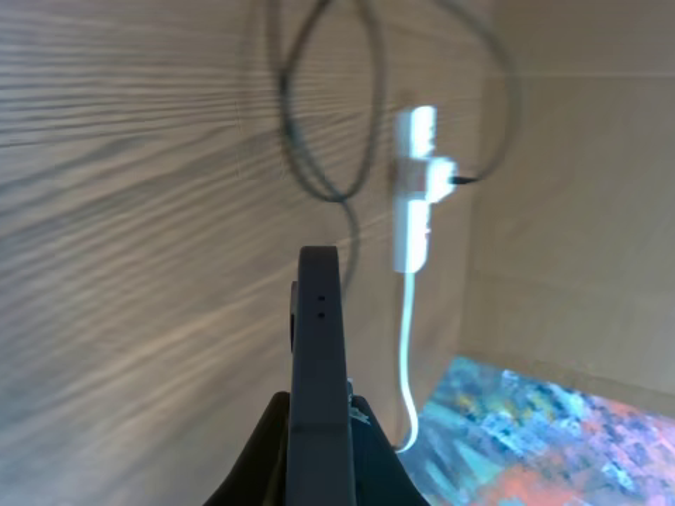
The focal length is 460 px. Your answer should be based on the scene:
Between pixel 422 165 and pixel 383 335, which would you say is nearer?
pixel 422 165

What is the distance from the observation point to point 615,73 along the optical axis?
2.480ft

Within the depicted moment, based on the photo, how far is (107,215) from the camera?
236 millimetres

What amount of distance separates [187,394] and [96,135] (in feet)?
0.59

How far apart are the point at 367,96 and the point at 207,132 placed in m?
0.22

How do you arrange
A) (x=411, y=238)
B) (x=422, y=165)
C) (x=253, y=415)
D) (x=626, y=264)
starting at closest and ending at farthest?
(x=253, y=415), (x=422, y=165), (x=411, y=238), (x=626, y=264)

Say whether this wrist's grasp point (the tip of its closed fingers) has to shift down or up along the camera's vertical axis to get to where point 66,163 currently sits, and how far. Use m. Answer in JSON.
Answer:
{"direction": "up", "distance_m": 0.076}

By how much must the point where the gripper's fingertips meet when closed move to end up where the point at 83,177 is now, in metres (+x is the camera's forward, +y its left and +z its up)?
(0.127, 0.122, 0.071)

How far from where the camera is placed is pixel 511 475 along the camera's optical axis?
3.588 feet

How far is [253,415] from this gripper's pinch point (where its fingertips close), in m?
0.31

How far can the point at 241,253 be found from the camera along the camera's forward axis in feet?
1.10

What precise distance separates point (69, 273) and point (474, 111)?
2.485 feet

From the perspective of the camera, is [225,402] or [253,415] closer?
[225,402]

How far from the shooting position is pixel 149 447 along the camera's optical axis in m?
0.29

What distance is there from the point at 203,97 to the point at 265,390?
242mm

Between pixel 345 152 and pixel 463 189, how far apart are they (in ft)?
1.50

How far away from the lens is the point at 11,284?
0.659 ft

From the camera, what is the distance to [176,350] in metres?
0.29

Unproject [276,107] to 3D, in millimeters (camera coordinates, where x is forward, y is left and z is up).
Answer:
(341, 46, 109)

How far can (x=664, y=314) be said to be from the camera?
82.3cm

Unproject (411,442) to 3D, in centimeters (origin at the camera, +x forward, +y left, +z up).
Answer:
(74.2, -11.9, -30.7)

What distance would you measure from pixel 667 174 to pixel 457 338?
492 millimetres

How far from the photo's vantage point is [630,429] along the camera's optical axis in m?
0.92

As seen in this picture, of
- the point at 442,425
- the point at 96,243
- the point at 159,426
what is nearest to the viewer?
the point at 96,243

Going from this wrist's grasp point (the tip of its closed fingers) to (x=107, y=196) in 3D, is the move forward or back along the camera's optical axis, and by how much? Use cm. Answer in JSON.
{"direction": "forward", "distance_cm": 13.9}

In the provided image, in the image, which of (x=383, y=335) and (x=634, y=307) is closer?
(x=383, y=335)

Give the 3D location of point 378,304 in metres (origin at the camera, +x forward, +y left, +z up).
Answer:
(0.581, -0.052, -0.065)
